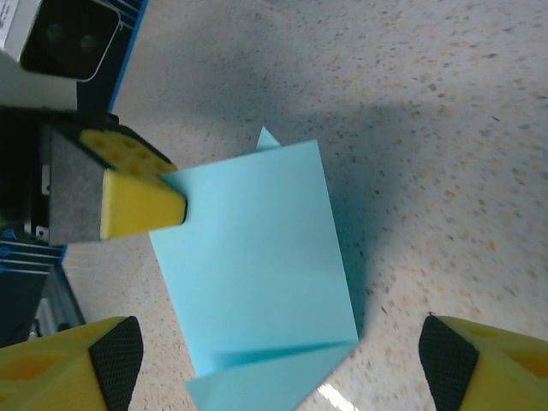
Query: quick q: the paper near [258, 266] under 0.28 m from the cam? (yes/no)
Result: Yes.
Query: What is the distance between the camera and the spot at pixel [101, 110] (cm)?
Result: 68.8 cm.
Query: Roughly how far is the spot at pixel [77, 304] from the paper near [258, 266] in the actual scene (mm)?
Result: 490 mm.
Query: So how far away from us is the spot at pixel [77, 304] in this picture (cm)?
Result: 52.6 cm.
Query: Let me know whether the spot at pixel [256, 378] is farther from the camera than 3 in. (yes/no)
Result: Yes.
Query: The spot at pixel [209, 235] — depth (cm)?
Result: 16.7 cm.
